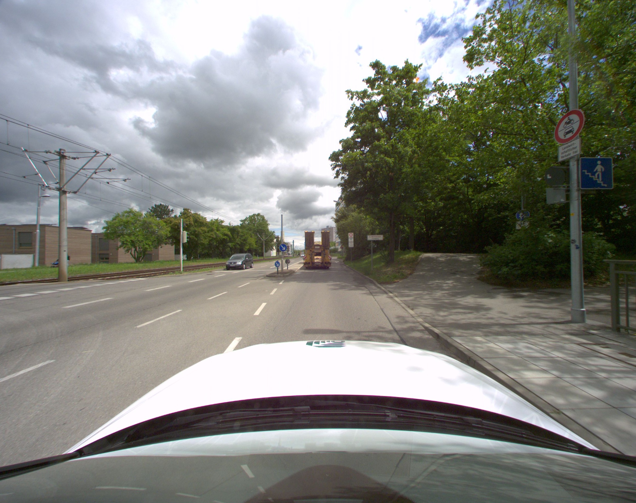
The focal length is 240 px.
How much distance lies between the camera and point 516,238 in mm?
8331

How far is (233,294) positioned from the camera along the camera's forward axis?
8940 mm

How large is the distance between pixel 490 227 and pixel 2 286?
100.0 feet

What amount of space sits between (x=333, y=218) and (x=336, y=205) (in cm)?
1990

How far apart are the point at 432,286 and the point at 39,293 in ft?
50.0

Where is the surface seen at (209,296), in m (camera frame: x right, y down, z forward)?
(-4.07, 1.66, 8.58)

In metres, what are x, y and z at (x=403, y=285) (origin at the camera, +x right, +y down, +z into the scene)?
(3.49, 1.51, 10.31)

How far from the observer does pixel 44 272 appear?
1739cm

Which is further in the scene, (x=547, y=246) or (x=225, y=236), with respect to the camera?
(x=225, y=236)

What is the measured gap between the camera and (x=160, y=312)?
20.5ft

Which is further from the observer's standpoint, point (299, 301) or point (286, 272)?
point (286, 272)

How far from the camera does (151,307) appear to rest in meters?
6.91

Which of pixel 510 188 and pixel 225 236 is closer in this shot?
pixel 510 188

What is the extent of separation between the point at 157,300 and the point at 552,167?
37.1 ft

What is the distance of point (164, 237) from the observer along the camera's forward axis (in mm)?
36179

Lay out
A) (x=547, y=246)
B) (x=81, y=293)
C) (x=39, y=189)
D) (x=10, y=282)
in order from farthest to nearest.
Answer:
(x=39, y=189) → (x=10, y=282) → (x=81, y=293) → (x=547, y=246)

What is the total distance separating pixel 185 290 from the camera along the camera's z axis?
9932 millimetres

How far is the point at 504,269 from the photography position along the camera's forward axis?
8.50 meters

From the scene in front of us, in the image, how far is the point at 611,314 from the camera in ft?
16.1

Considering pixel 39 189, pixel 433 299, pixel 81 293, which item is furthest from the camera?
pixel 39 189

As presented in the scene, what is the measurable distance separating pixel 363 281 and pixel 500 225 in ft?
44.1

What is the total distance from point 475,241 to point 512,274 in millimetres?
16035

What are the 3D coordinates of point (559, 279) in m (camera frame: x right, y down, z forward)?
(8.11, 1.00, 8.13)
